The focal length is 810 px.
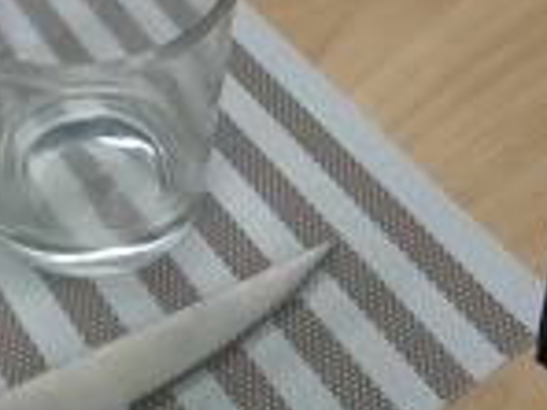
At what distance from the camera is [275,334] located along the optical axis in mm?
217

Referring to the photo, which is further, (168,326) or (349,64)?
(349,64)

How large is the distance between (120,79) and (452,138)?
137 mm

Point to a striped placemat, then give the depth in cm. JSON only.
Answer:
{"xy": [371, 241], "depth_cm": 23.9}

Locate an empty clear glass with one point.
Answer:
[68,68]

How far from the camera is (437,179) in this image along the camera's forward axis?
0.841 feet

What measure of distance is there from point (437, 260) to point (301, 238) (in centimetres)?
4.0

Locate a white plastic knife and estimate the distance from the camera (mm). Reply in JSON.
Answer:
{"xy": [123, 378], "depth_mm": 199}

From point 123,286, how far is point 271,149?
0.220 ft

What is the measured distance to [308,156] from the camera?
0.255 meters

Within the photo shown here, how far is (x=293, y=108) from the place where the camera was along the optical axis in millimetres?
267

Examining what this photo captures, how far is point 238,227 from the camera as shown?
0.775ft

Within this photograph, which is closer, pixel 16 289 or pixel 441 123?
pixel 16 289

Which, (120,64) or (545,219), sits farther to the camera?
(545,219)

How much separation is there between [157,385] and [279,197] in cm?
7.2

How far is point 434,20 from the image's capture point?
30.1 cm

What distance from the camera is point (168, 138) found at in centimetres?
18.5

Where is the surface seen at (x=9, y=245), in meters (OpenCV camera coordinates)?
(-0.076, 0.012, 0.223)

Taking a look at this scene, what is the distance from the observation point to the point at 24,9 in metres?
0.217

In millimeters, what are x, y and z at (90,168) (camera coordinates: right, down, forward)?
(-42, -8, 182)
